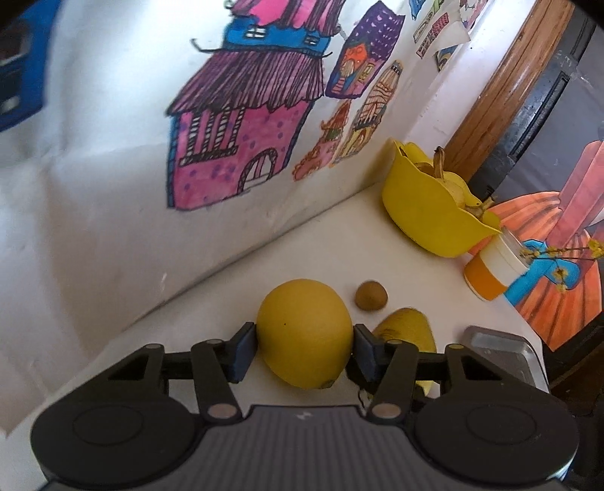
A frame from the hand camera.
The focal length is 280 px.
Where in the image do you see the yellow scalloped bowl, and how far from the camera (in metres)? (x=427, y=216), 0.325 m
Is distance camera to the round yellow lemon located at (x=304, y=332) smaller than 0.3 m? Yes
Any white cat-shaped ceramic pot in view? No
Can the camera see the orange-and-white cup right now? Yes
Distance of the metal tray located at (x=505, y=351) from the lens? The camera is 0.295 m from the metal tray located at (x=505, y=351).
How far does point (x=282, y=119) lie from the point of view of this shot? Somewhere near 0.114 m.
